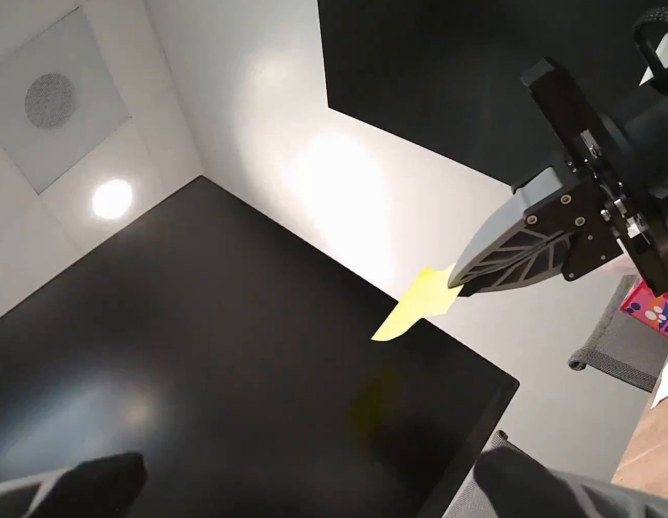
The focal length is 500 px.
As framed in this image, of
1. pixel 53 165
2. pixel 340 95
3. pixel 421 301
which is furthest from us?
pixel 53 165

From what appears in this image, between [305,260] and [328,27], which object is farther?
[328,27]

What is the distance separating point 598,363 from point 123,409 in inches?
37.30

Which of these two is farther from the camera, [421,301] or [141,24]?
[141,24]

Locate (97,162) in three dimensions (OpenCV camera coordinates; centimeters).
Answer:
(-112.4, -48.0, 235.2)

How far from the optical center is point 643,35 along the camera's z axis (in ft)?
0.674

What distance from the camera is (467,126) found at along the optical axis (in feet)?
4.689

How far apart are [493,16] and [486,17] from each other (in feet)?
0.069

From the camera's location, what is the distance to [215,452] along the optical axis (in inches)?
12.93

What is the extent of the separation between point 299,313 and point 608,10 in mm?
1003

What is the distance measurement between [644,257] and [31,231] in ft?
8.150

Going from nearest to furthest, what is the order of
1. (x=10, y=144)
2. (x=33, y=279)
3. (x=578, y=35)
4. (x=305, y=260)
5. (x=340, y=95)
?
(x=305, y=260) → (x=578, y=35) → (x=340, y=95) → (x=10, y=144) → (x=33, y=279)

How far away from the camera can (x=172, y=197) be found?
1.583 feet

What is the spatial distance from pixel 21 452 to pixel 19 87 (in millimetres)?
2035

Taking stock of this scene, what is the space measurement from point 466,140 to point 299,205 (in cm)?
120.9

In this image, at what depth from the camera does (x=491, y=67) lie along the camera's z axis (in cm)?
126.8

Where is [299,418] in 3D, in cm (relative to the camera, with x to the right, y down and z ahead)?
(-2.4, 11.5, 35.3)

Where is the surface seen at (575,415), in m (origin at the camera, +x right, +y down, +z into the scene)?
(1.071, 0.668, 2.103)

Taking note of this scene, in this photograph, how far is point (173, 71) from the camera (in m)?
2.463

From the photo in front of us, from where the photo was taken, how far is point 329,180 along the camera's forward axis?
87.99 inches

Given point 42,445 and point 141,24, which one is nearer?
point 42,445

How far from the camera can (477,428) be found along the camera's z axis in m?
0.366

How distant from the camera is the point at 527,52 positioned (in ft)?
3.889
